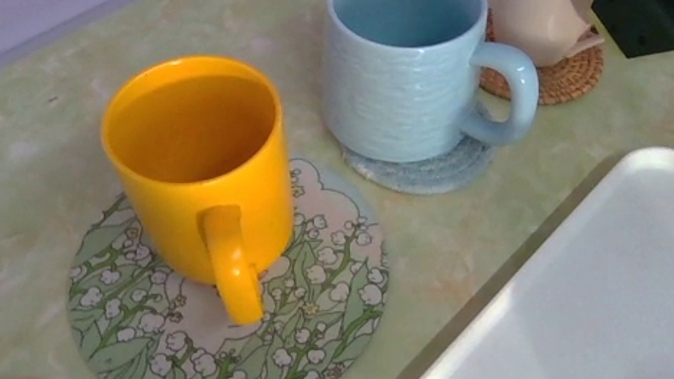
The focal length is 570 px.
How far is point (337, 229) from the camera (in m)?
0.340
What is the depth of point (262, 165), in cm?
24.8
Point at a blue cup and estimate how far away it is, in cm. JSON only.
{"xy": [408, 51], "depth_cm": 29.2}
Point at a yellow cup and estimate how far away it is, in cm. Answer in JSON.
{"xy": [193, 136], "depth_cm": 30.9}
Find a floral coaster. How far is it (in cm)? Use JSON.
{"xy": [154, 335], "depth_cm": 30.2}
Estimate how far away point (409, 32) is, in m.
0.371
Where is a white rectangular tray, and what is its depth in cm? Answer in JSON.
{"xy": [660, 309], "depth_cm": 31.1}
